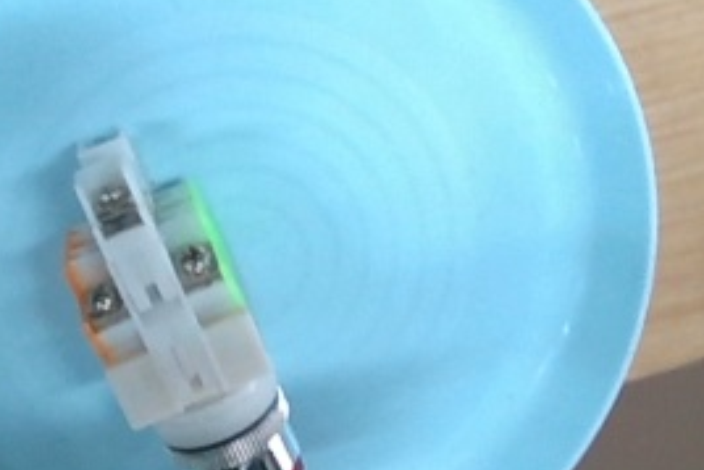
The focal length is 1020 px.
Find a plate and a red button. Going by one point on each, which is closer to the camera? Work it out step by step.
Plate: pixel (411, 164), depth ≈ 23.3 cm
Red button: pixel (179, 329), depth ≈ 19.2 cm
Compare the depths: 19.2 < 23.3
Closer to the camera: red button
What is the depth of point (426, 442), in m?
0.25
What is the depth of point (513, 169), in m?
0.24
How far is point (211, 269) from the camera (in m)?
0.19
